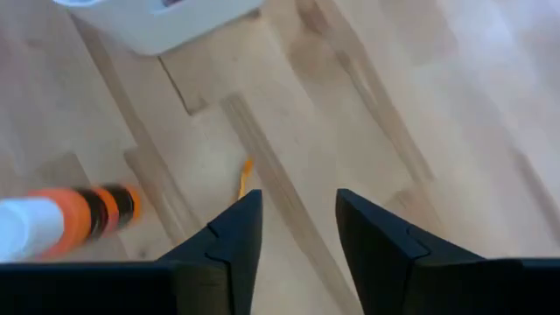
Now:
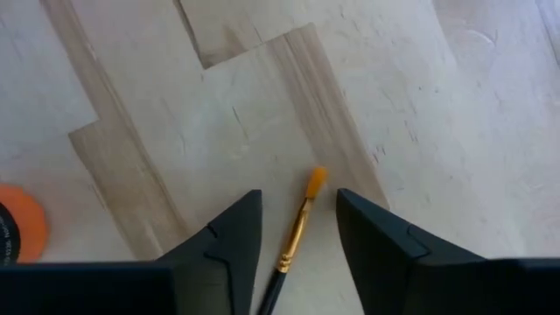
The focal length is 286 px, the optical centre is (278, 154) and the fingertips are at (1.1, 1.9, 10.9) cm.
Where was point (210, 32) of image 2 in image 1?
[191, 98]
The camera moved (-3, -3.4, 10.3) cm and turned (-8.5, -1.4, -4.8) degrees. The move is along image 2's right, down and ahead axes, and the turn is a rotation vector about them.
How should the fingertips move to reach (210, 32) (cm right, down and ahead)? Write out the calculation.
Match in image 1: (191, 98)
Lens distortion: small
With the camera's turn undone = (191, 98) rotated by (8.5, 1.4, 4.8) degrees = (202, 46)
Shift in y = 46 − 32 = 14 px
Pixels from centre = 46 − 154 = -108 px
Depth = (focal length × move down − pixels from centre × move ahead) ÷ shift = (286 × (-3.4) − (-108) × 10.3) ÷ 14 = (-972.4 − (-1112.4)) ÷ 14 = 140 ÷ 14 = 10.0 cm
Right of the camera = (x − centre x) × depth ÷ focal length = (210 − 278) × 10.0 ÷ 286 = -2.4 cm
Down from the camera = (y − centre y) × depth ÷ focal length = (32 − 154) × 10.0 ÷ 286 = -4.3 cm
Offset = (right, down, depth) − fingertips = (-2.4, -4.3, 10.0) − (1.1, 1.9, 10.9) = (-3.5, -6.2, -0.9) cm
Would the fingertips close on that exact spot? no
